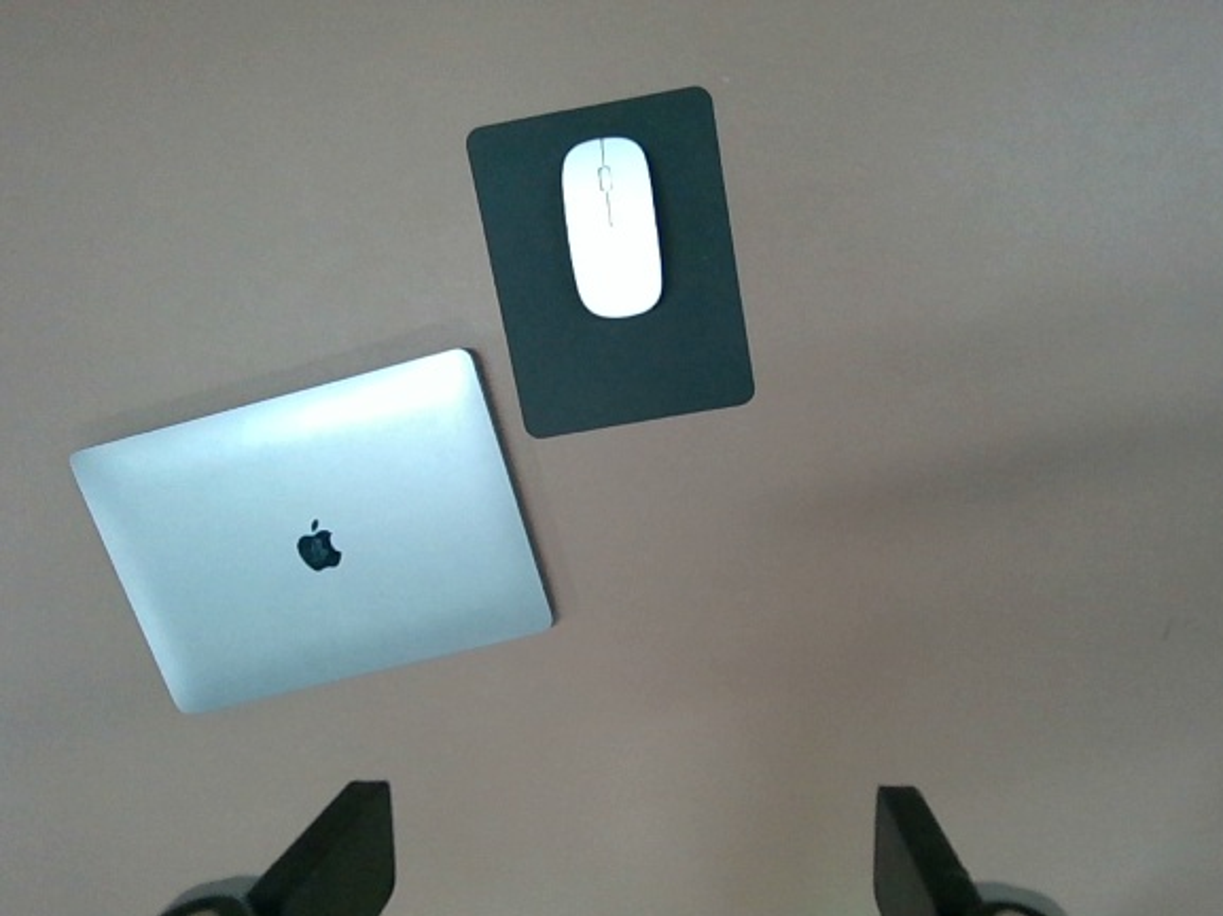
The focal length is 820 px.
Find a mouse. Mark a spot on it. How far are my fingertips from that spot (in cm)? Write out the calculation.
Where the fingertips would meet: at (633, 828), depth ≈ 16.4 cm
Mouse: at (605, 170), depth ≈ 52.9 cm
Forward = object depth - fingertip depth = 52.9 - 16.4 = 36.5 cm
Right of the fingertips ≈ -4.1 cm
Down from the fingertips ≈ -28.6 cm
Straight-line distance = sqrt(forward^2 + right^2 + down^2) = sqrt(36.5^2 + (-4.1)^2 + (-28.6)^2) = 46.6 cm
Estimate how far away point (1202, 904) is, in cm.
67.8
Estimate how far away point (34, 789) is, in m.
0.656
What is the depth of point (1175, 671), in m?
0.629
